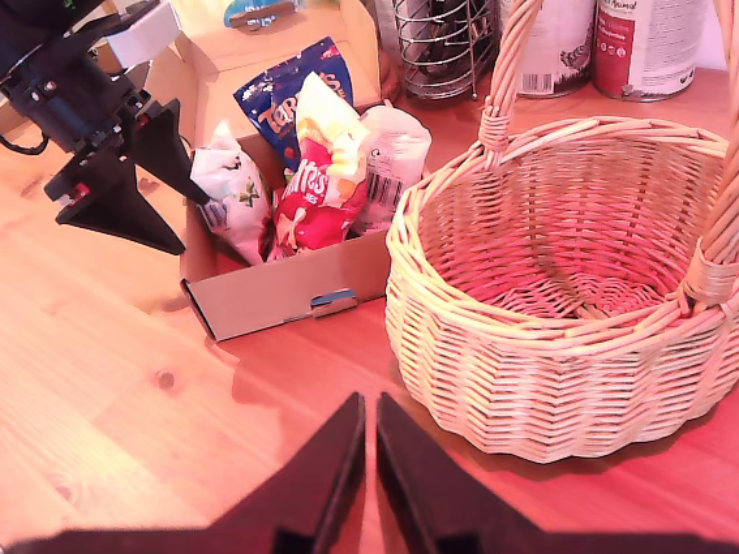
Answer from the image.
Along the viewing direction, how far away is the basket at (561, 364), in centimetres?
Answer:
27.0 centimetres.
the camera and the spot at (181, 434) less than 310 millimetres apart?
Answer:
No.
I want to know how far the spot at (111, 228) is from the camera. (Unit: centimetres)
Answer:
42.1 centimetres.
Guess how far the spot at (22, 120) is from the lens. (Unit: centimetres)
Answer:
86.7 centimetres.
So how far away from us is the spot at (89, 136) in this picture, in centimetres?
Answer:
40.1 centimetres.
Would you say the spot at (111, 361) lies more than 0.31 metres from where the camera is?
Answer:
Yes.
